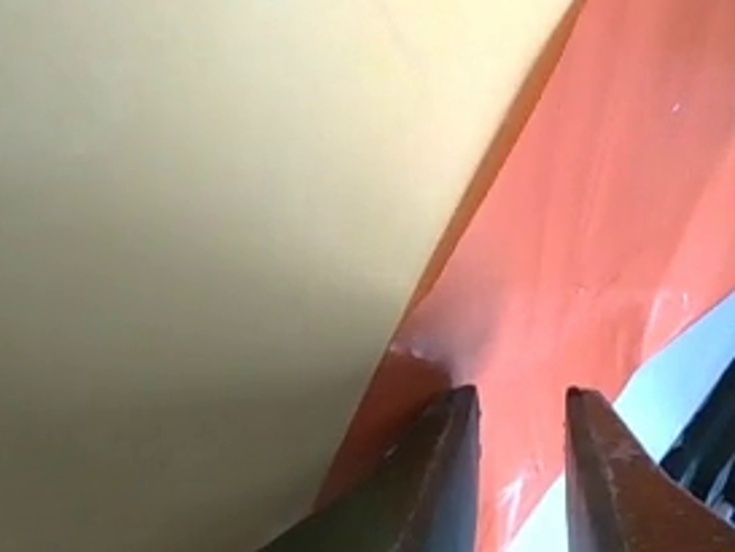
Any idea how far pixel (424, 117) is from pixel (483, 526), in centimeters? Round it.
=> Close to 10 cm.
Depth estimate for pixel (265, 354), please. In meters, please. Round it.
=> It's about 0.11 m away.
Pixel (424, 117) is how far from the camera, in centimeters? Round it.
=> Maybe 11 cm.
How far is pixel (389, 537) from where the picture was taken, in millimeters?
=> Its depth is about 90 mm.
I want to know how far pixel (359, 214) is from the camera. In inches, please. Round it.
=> 4 in.
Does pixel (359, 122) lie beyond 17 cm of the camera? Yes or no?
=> No.
